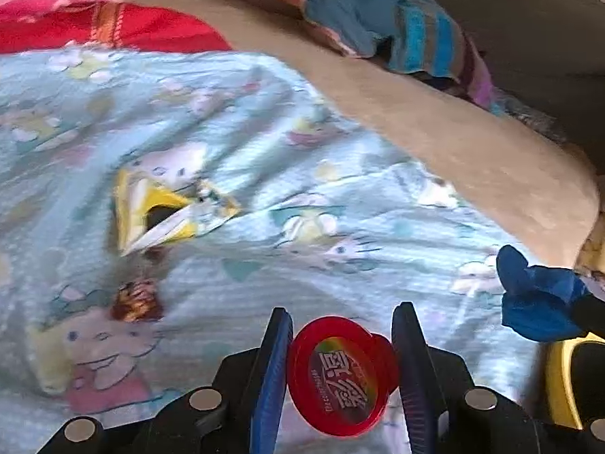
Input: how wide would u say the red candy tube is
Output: 3.0 cm
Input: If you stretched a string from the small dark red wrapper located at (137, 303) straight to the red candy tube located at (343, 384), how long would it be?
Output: 18.4 cm
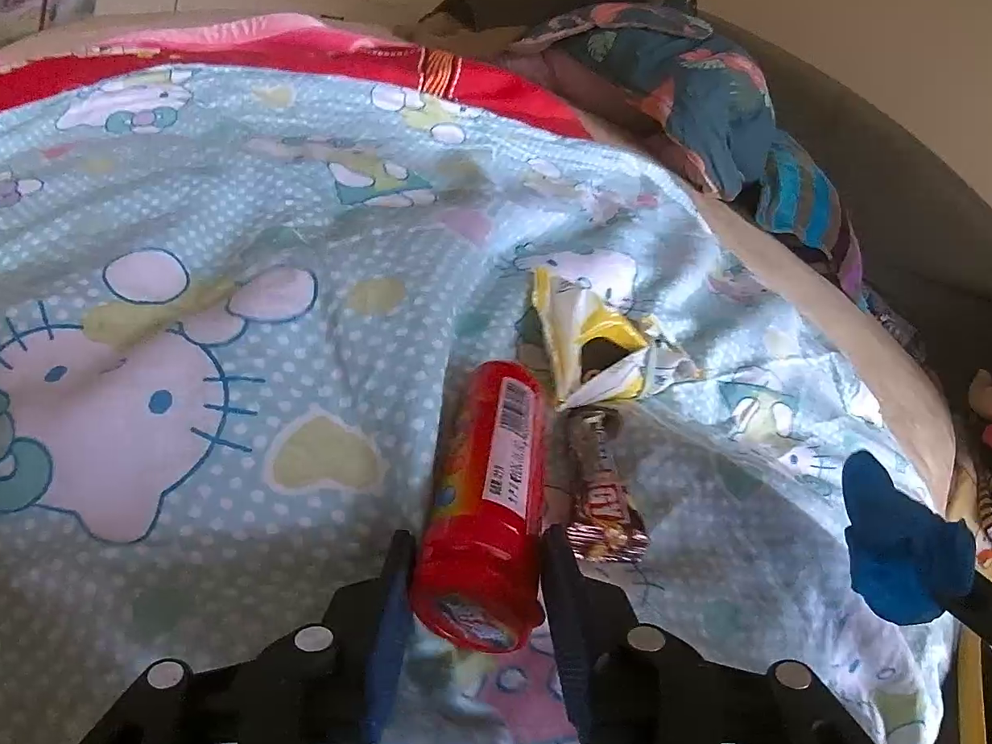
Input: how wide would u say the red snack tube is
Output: 2.8 cm
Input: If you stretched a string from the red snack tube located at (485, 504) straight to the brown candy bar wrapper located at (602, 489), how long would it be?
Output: 6.8 cm
